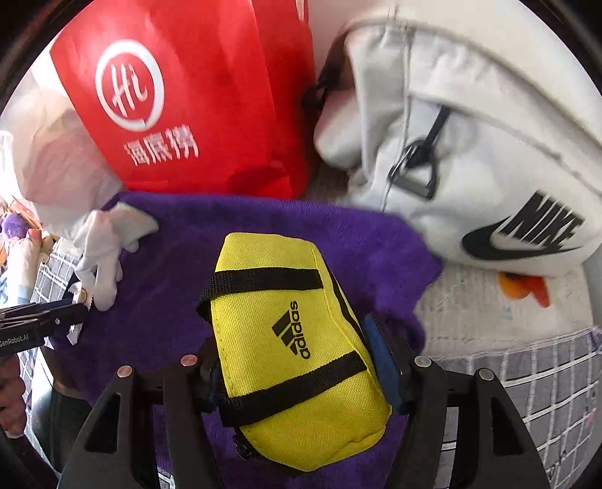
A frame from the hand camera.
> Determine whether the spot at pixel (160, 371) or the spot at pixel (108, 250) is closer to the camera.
The spot at pixel (160, 371).
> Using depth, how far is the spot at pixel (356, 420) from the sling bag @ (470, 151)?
Roughly 15.0 centimeters.
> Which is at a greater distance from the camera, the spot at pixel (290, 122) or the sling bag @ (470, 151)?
The spot at pixel (290, 122).
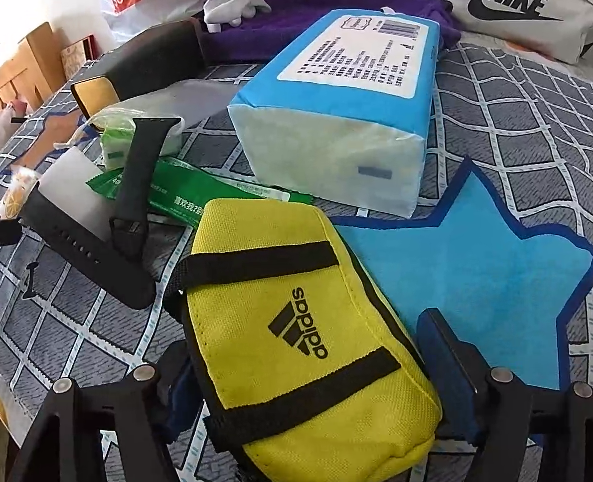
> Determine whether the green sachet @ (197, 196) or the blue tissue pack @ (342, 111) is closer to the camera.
The blue tissue pack.
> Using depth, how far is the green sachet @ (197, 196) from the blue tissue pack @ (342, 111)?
Roughly 8.6 centimeters.
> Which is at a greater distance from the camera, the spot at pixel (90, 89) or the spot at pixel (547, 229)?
The spot at pixel (90, 89).
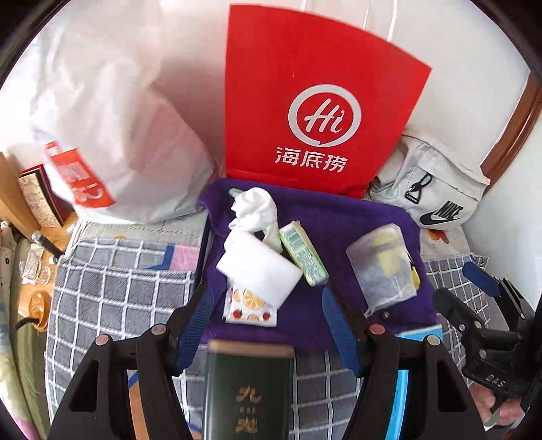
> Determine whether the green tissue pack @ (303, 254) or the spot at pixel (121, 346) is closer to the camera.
The spot at pixel (121, 346).
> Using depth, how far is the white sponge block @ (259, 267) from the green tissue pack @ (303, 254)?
Roughly 5.1 centimeters.
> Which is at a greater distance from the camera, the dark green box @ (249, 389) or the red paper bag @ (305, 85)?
The red paper bag.
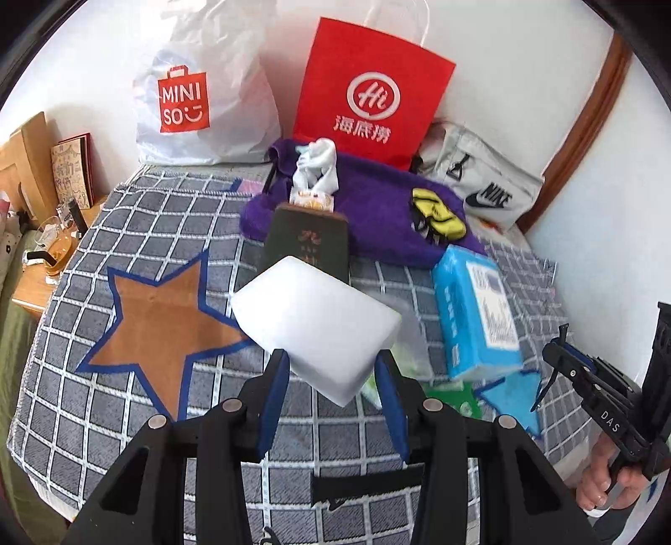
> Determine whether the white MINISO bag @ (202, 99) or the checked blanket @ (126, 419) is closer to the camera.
The checked blanket.
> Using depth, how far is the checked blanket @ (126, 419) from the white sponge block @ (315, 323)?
Roughly 19.7 centimeters.
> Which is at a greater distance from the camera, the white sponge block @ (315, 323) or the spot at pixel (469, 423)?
The white sponge block @ (315, 323).
